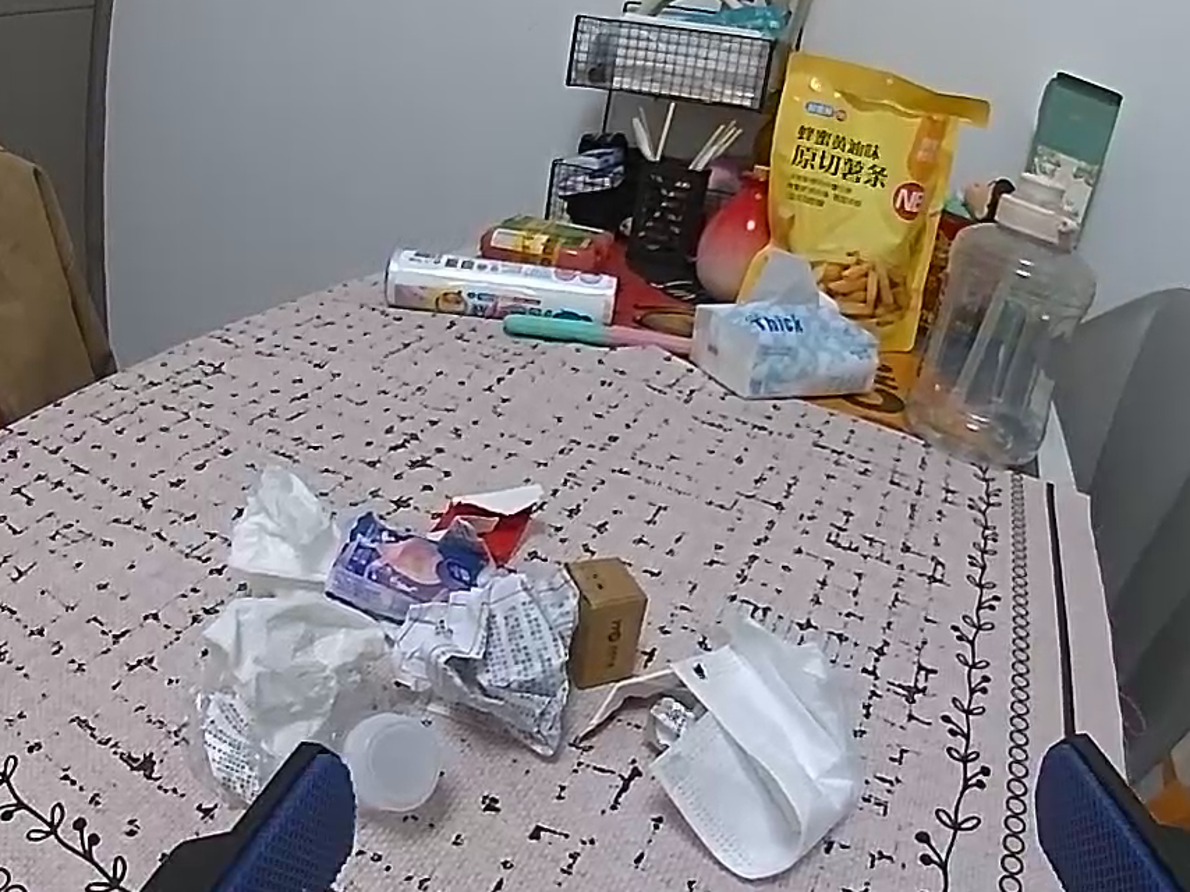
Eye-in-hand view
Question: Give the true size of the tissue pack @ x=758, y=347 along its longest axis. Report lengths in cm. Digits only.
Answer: 15.8

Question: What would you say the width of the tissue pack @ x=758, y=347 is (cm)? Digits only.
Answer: 7.7

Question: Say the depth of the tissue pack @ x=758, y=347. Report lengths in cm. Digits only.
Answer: 64.4

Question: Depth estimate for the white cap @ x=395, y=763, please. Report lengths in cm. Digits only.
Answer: 25.2

